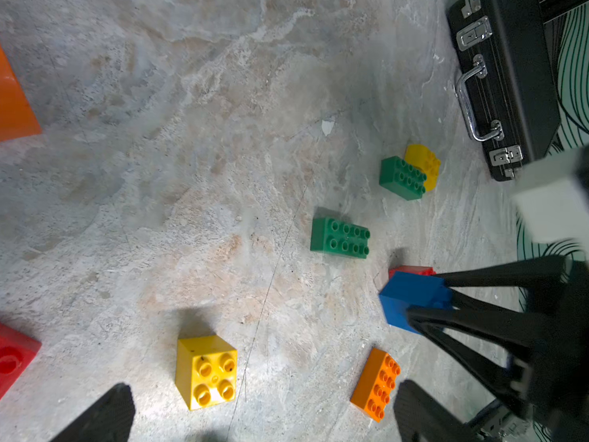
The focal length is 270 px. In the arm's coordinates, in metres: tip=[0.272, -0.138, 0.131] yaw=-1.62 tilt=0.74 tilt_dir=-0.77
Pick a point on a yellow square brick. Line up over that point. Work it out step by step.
Yellow square brick: at (207, 370)
Going straight down, the gripper lands at: (179, 320)
Offset right in the image ≈ 0.008 m
Offset up in the image ≈ -0.023 m
Image right, in the arm's axes = (cos(yaw), sin(yaw)) = (cos(-1.62), sin(-1.62)) = (-0.049, -0.999)
Image up, in the arm's axes = (-sin(yaw), cos(yaw)) = (0.999, -0.049)
Move = offset right * image right + offset up * image up = 0.008 * (-0.049, -0.999) + (-0.023) * (0.999, -0.049) = (-0.023, -0.007) m
Target = tip + move = (0.272, -0.138) + (-0.023, -0.007) = (0.249, -0.145) m
Length of the move = sqrt((-0.023)^2 + (-0.007)^2) = 0.024 m
Lined up to begin with (within 0.02 m)? 0.024 >= 0.02, so no
